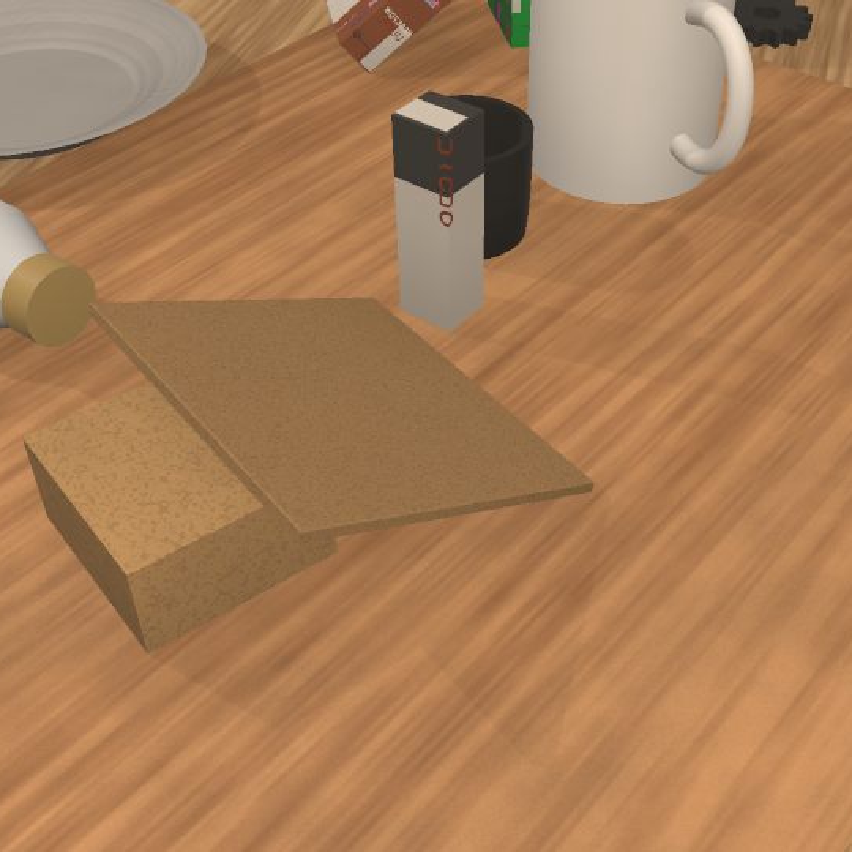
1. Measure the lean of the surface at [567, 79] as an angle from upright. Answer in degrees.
0
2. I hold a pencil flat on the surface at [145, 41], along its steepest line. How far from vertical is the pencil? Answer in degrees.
62
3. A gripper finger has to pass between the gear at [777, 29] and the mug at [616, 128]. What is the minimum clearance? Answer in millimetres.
88
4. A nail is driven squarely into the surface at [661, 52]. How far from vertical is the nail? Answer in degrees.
90
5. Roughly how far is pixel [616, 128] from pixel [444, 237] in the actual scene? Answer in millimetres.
110
